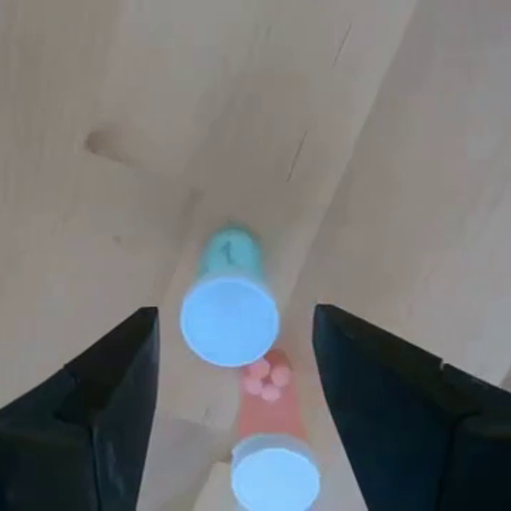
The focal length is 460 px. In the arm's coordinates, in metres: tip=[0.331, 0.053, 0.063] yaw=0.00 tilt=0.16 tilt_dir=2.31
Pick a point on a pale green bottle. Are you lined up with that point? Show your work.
Pale green bottle: pixel (229, 307)
Spot straight below the gripper: (239, 310)
Error right in the image: about -0.003 m
Error up in the image: about 0.001 m
Image right, in the arm's axes = (cos(yaw), sin(yaw)) = (cos(0.00), sin(0.00)) = (1.000, 0.000)
Image up, in the arm's axes = (-sin(yaw), cos(yaw)) = (0.000, 1.000)
Move = error right * image right + error up * image up = -0.003 * (1.000, 0.000) + 0.001 * (0.000, 1.000) = (-0.003, 0.001) m
Goal = tip + move = (0.331, 0.053) + (-0.003, 0.001) = (0.328, 0.054) m
Length of the move = sqrt((-0.003)^2 + 0.001^2) = 0.003 m
Lined up (within 0.02 m)? 0.003 < 0.02, so yes
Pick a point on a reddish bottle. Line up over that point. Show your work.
Reddish bottle: pixel (268, 425)
Spot straight below the gripper: (239, 310)
Error right in the image: about 0.011 m
Error up in the image: about -0.049 m
Image right, in the arm's axes = (cos(yaw), sin(yaw)) = (cos(0.00), sin(0.00)) = (1.000, 0.000)
Image up, in the arm's axes = (-sin(yaw), cos(yaw)) = (0.000, 1.000)
Move = error right * image right + error up * image up = 0.011 * (1.000, 0.000) + (-0.049) * (0.000, 1.000) = (0.011, -0.049) m
Goal = tip + move = (0.331, 0.053) + (0.011, -0.049) = (0.342, 0.004) m
Length of the move = sqrt(0.011^2 + (-0.049)^2) = 0.050 m
Lined up before moving (within 0.02 m)? 0.050 >= 0.02, so no
